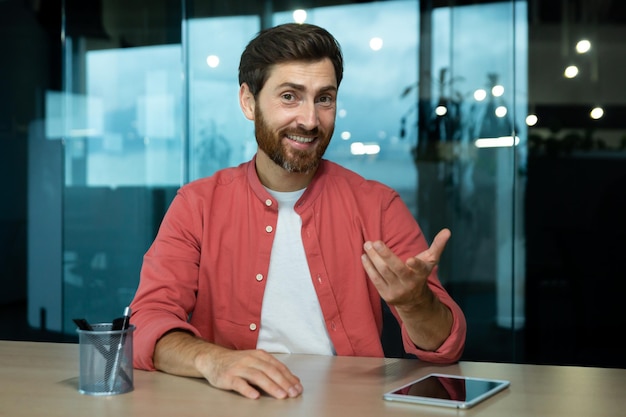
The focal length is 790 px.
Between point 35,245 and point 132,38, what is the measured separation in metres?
1.43

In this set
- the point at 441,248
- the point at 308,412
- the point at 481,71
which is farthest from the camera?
the point at 481,71

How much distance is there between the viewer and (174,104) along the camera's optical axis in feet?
15.5

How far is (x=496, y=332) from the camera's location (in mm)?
4406

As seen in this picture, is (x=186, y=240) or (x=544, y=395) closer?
(x=544, y=395)

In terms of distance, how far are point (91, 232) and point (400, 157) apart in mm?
1963

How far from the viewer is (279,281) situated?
2137 mm

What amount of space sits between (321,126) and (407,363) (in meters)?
0.71

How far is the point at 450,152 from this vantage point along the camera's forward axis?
4.38 metres

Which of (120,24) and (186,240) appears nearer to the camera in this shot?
(186,240)

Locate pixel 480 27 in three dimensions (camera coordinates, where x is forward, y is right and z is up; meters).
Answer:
(4.34, 0.92, 0.99)

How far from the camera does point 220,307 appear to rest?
2.14 meters

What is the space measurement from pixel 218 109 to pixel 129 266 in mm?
1114

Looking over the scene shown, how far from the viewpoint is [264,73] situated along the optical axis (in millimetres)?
2213

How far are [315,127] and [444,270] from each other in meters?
2.47

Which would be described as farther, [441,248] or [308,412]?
[441,248]

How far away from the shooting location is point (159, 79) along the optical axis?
15.6ft

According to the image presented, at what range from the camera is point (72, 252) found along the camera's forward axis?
495 cm

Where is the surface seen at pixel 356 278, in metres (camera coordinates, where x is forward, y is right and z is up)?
(2.14, 0.12, -0.19)

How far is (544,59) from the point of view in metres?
4.29

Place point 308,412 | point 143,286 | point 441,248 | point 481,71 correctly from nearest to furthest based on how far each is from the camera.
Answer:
point 308,412, point 441,248, point 143,286, point 481,71

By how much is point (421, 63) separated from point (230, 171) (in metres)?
2.35

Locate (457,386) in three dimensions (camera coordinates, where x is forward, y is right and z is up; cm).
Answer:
(149, 27, -34)
